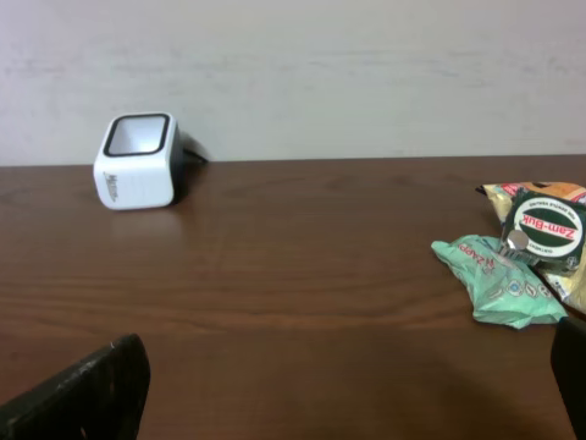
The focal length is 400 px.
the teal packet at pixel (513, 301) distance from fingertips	25.3 centimeters.
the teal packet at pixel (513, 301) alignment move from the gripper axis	Right: 13.3 centimeters, down: 11.5 centimeters.
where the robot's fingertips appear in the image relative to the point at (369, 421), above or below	Above.
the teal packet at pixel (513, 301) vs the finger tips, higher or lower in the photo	Higher.
